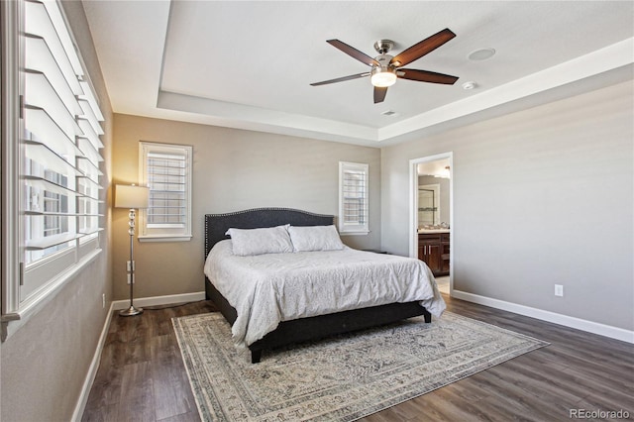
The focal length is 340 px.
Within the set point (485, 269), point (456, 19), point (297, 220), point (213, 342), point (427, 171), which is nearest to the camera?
point (456, 19)

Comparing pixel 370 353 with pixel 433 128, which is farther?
pixel 433 128

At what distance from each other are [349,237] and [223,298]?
9.50ft

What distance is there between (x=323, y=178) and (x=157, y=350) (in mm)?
3592

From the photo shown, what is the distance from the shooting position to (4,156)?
2.92 feet

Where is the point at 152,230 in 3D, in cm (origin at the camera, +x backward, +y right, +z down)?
(-441, -214, 25)

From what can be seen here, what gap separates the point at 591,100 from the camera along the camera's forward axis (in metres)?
3.46

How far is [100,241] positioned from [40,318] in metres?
1.95

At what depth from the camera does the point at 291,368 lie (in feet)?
8.59

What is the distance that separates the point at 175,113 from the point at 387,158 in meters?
3.66

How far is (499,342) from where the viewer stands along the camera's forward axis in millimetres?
3152

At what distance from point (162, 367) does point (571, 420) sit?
2.78 metres

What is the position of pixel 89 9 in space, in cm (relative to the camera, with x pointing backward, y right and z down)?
(-219, -147, -130)

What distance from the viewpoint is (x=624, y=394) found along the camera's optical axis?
7.48ft

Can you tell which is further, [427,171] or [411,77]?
[427,171]

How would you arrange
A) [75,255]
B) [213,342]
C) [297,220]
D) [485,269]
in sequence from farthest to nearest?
[297,220] > [485,269] > [213,342] > [75,255]

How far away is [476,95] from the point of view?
4.10 metres

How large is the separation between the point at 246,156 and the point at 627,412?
15.2 ft

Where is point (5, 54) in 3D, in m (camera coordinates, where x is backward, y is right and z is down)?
(-0.89, -0.82, -0.41)

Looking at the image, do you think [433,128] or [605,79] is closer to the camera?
[605,79]

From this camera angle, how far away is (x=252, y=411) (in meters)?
2.06

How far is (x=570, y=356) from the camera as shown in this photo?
287 cm

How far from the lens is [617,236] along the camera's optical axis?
10.8 ft
